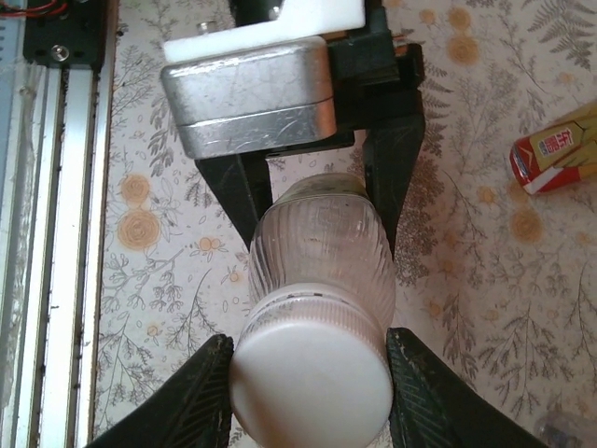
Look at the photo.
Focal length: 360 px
which object is farther from the fingertips, the white cap seen at <311, 382> or the white block seen at <280, 23>? just the name please.
=> white block
Does the gripper move away from the shiny silver box seen at <252, 97> when it travels right? Answer yes or no.
=> Yes.
The shiny silver box seen at <252, 97> doesn't move. Which direction in the frame, up or down, does the white block seen at <280, 23> have to travel to reach it?
=> down
